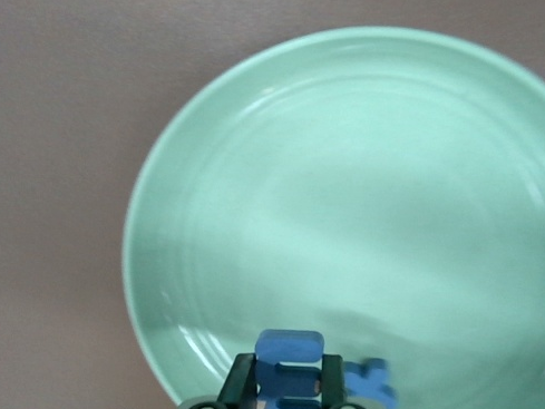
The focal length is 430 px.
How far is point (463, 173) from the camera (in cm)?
17.3
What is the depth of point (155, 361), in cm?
19.0
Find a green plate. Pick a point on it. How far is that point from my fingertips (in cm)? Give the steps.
Where the fingertips would meet: at (287, 395), depth ≈ 16.4 cm
Green plate: at (422, 183), depth ≈ 17.7 cm
Ahead = object depth − fingertip depth = 17.7 − 16.4 = 1.3 cm
Right of the fingertips ≈ 5.5 cm
Down from the fingertips ≈ -8.2 cm
Distance = √(ahead² + right² + down²) = √(1.3² + 5.5² + (-8.2)²) = 10.0 cm
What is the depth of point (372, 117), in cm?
17.1
